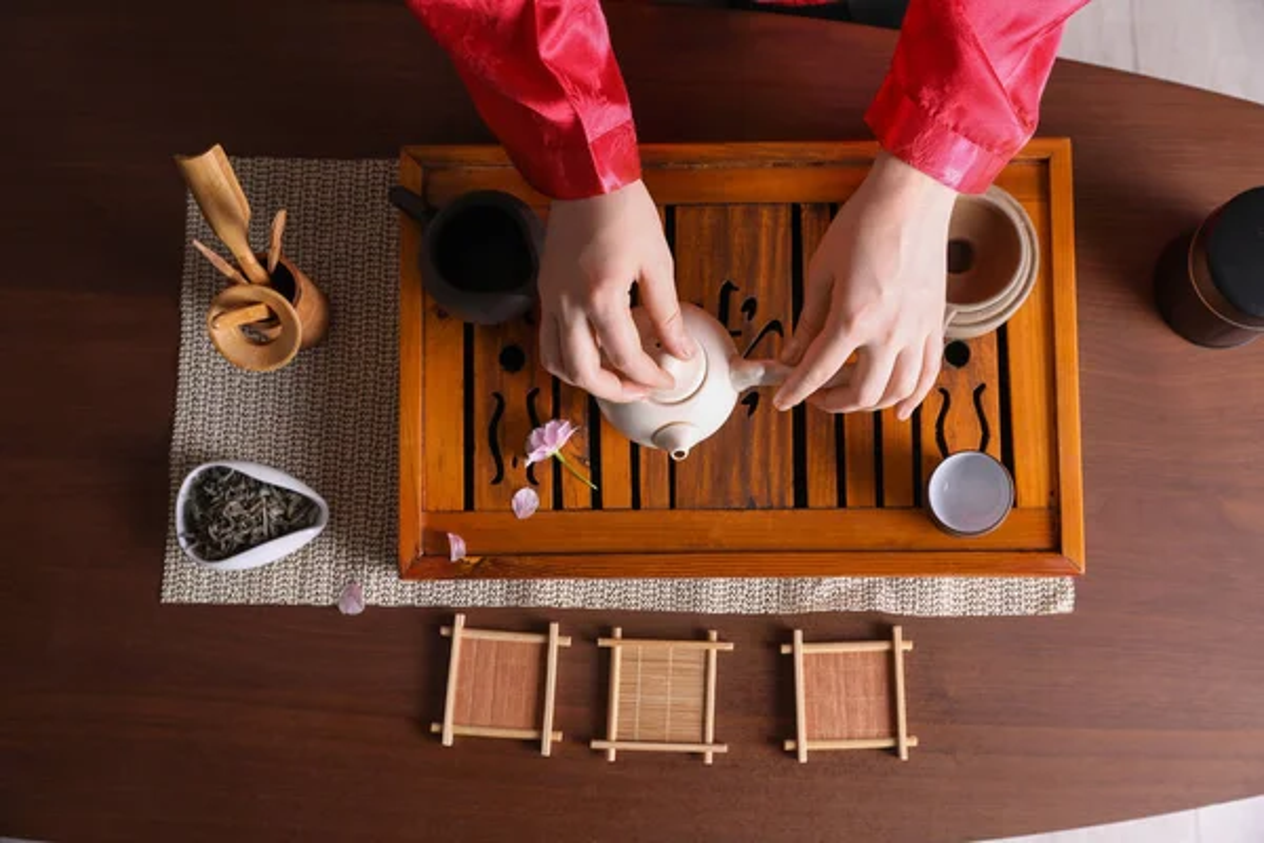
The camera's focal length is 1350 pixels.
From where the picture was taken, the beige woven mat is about 35.6 inches away.
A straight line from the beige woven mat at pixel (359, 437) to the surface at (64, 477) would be 7.9 inches long.
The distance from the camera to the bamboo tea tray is 33.4 inches.
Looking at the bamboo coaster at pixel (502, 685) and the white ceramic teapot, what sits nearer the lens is the white ceramic teapot.
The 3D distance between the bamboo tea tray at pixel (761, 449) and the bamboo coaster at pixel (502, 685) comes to 9.1 inches.
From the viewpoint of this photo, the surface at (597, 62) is 28.4 inches away.
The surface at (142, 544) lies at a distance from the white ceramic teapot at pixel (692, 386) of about 16.0 inches.
